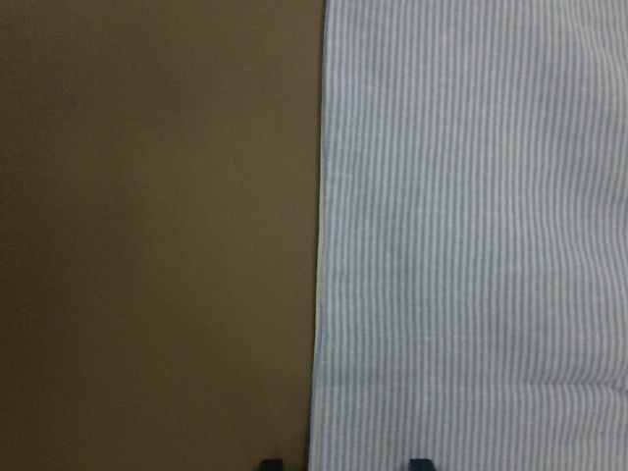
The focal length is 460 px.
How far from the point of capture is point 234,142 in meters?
0.157

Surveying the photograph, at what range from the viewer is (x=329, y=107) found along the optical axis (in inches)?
6.20

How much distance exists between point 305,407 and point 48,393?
0.083 meters

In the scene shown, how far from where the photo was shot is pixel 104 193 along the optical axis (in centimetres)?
15.3

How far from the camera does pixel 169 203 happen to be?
154 millimetres

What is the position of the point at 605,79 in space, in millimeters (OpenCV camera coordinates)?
(105, -57, 163)

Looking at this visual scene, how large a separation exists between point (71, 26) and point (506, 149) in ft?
0.517

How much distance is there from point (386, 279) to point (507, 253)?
42 millimetres

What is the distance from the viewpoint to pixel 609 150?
160 mm

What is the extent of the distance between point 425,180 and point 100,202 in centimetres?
11.0

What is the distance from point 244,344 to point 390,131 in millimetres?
88

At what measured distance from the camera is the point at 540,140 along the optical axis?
162mm

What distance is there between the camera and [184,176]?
155 millimetres

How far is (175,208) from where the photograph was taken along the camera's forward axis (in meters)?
0.154

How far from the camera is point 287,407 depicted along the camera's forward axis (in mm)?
150

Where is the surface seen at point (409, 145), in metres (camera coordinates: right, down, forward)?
(0.033, -0.032, 0.159)

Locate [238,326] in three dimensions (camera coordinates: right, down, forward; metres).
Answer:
(-0.025, 0.029, 0.152)
